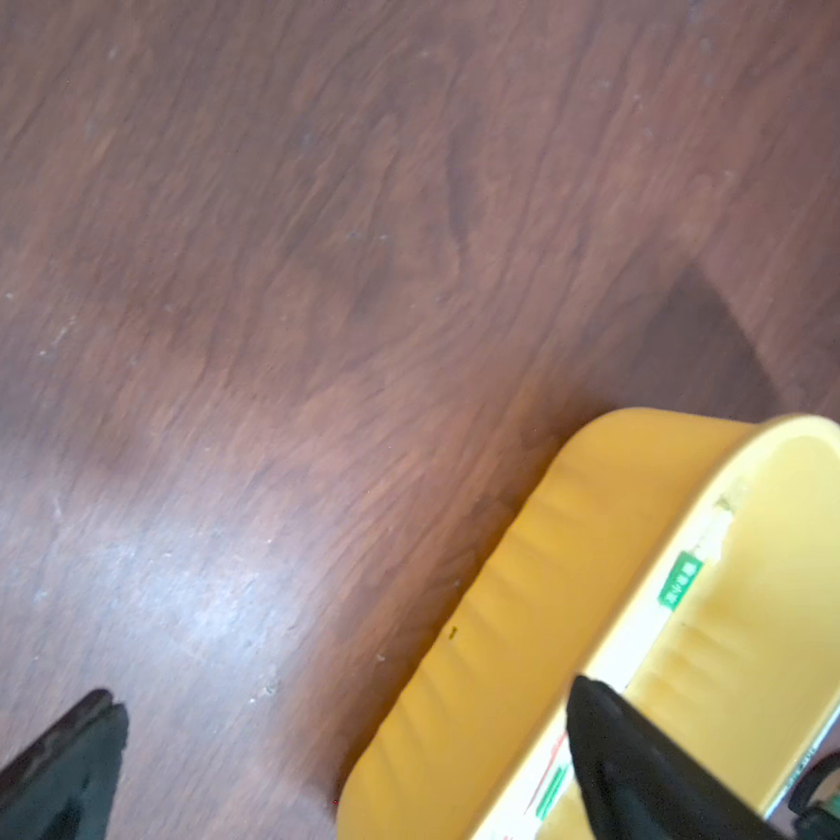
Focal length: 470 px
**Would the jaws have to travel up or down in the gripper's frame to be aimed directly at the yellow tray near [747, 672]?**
down

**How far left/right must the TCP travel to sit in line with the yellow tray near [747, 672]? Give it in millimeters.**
right: 207

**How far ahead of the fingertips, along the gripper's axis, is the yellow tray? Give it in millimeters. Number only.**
103

